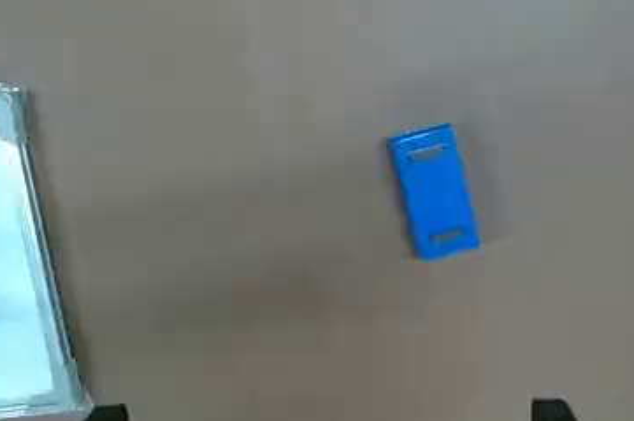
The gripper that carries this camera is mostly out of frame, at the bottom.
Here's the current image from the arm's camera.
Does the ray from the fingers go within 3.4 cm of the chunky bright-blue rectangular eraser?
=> No
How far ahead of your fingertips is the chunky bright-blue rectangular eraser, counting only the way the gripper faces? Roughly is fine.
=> 42 cm
